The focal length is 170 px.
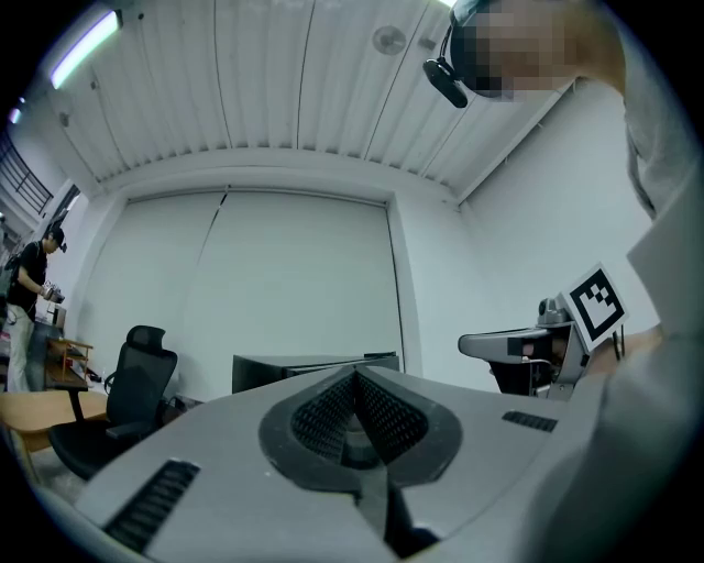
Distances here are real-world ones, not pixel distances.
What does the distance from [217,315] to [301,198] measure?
131.6cm

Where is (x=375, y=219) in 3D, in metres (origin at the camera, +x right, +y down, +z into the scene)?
(0.243, -0.664, 1.677)

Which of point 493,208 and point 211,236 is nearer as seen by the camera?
point 211,236

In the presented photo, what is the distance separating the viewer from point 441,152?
55.23 inches

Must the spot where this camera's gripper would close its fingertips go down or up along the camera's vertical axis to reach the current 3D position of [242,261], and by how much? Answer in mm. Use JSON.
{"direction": "up", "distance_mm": 224}

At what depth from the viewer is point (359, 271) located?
1414 mm

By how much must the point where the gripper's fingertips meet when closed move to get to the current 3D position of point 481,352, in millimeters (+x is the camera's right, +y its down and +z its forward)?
(142, 29, 47)

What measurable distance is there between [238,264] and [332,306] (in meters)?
0.840

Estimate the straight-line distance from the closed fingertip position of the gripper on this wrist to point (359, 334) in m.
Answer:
1.174

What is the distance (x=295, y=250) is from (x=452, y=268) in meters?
1.435

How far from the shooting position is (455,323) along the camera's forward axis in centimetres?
121.9

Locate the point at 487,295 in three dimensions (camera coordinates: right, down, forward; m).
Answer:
(1.408, 0.136, 1.447)

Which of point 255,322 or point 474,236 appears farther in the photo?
point 474,236

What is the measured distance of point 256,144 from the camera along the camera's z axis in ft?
4.215

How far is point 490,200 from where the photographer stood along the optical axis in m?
1.477

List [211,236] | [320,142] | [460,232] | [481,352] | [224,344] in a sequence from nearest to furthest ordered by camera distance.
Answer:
[481,352]
[224,344]
[211,236]
[320,142]
[460,232]

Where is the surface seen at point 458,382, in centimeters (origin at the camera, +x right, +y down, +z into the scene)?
(80.4, 76.4, 102.7)

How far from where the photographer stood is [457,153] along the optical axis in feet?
4.548

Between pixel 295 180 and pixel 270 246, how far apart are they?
0.748m

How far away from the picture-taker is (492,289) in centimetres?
145.8

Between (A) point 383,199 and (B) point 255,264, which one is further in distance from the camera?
(A) point 383,199

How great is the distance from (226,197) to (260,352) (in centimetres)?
155.0

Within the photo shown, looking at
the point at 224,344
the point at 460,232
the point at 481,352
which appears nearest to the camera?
the point at 481,352

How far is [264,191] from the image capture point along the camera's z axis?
1.474 metres

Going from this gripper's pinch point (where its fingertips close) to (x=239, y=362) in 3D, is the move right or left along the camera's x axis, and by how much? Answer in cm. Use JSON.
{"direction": "left", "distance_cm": 35.1}

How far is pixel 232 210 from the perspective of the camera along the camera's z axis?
132.3cm

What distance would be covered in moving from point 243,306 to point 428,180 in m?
2.349
